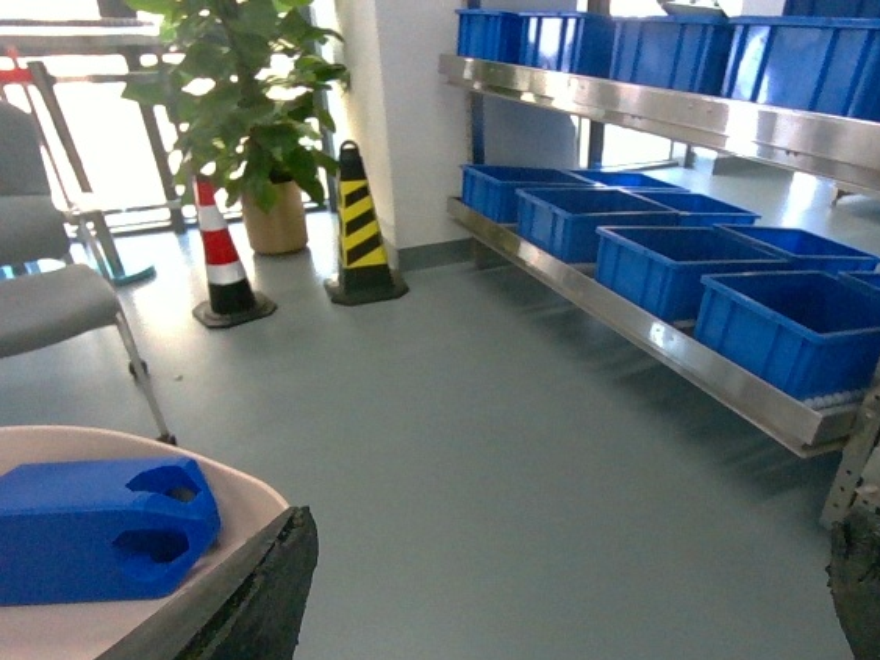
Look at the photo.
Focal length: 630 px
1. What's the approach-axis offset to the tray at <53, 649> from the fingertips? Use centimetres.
7.5
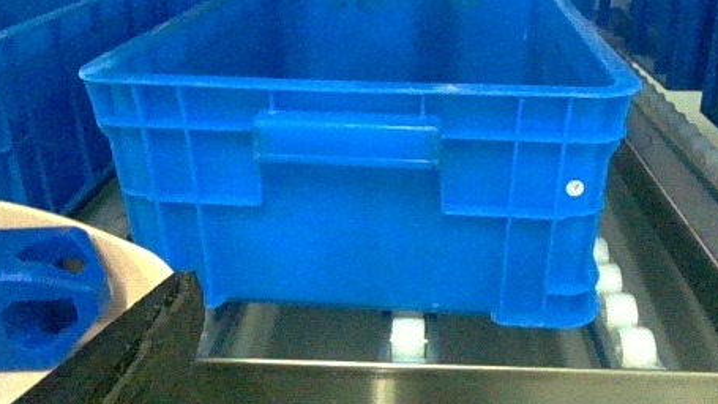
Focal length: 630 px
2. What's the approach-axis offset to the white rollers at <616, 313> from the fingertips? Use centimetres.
24.1
